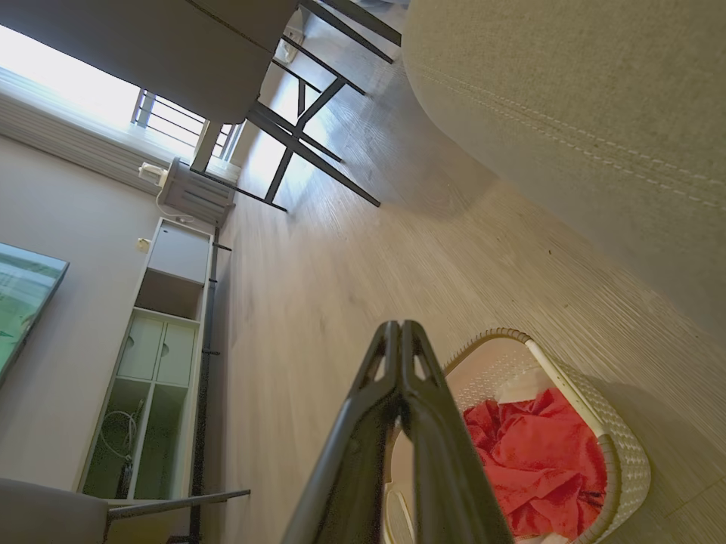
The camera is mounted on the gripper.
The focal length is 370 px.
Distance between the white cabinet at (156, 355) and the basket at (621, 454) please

approx. 203 cm

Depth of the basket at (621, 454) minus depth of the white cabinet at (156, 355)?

approx. -161 cm

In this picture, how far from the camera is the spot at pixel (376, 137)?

approx. 131 cm

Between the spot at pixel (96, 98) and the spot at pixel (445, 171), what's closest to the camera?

the spot at pixel (445, 171)

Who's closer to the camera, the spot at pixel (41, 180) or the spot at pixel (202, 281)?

the spot at pixel (202, 281)

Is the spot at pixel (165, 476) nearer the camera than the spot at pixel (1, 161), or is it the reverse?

the spot at pixel (165, 476)

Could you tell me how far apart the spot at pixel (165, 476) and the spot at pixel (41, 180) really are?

approx. 267 cm

